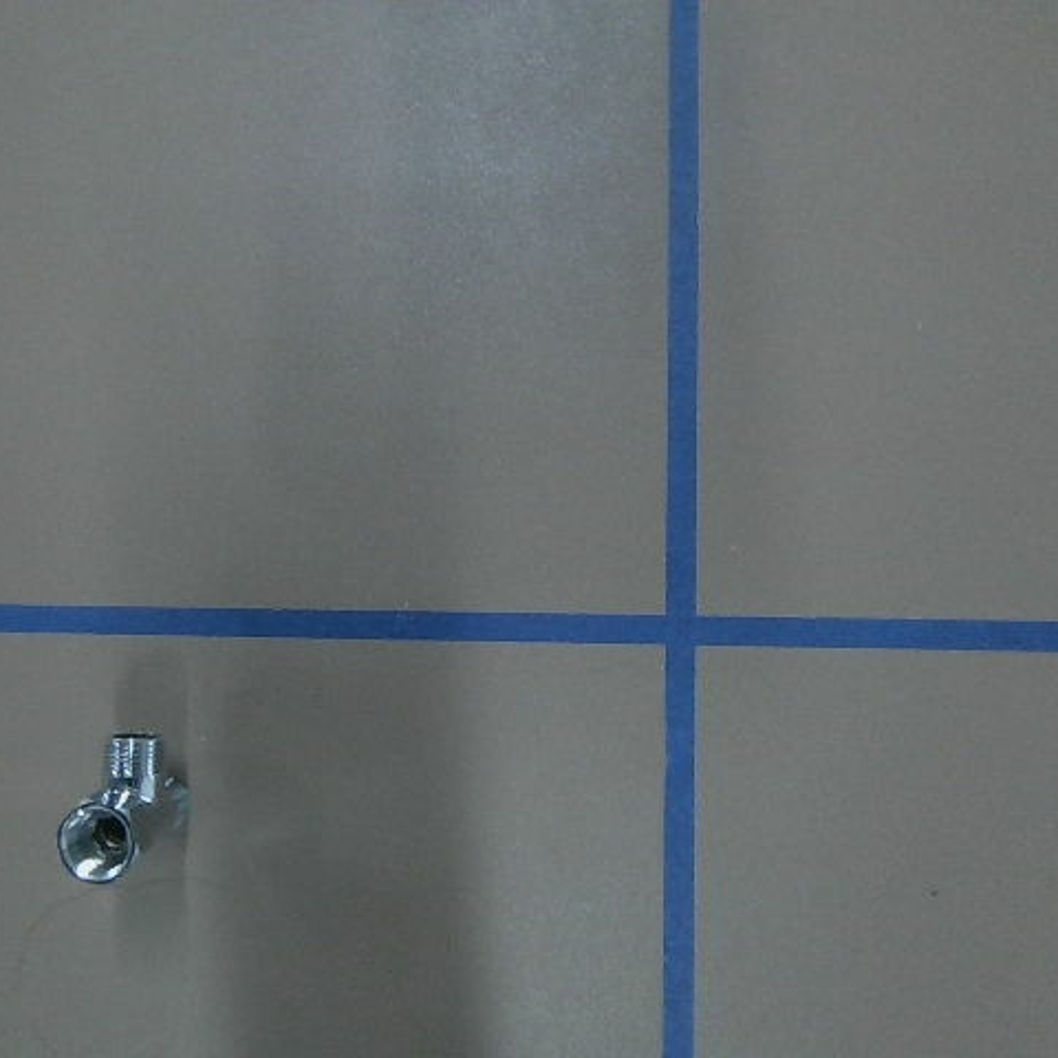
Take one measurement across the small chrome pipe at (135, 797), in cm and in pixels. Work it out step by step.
Physical size ~ 4.6 cm
Edges: (88, 880), (162, 752)
Apparent size = sqrt((162 - 88)**2 + (880 - 752)**2) = 148 px
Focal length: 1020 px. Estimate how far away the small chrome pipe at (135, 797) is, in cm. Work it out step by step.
Distance from the camera = focal length * physical size / apparent size = 1020 * 4.6 / 148 = 31.7 cm
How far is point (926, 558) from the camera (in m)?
0.344
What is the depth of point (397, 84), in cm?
36.7
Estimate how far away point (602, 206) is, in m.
0.359
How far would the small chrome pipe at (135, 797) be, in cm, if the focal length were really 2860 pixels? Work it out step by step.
Distance from the camera = focal length * physical size / apparent size = 2860 * 4.6 / 148 = 88.9 cm
